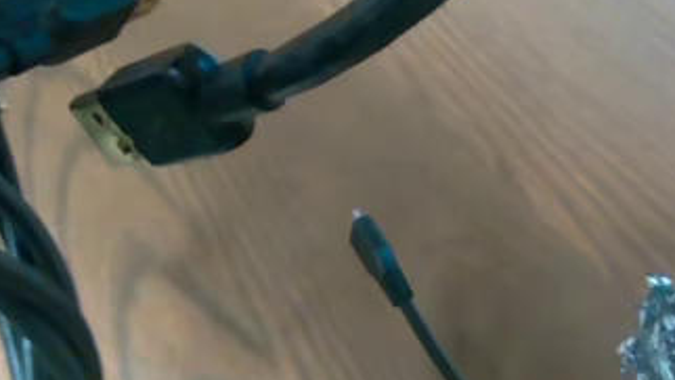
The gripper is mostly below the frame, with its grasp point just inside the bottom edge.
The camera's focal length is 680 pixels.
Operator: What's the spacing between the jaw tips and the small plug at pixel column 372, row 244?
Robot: 315 millimeters.
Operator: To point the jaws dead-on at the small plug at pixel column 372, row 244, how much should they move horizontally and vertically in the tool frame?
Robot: Right 53 millimeters, then down 159 millimeters.
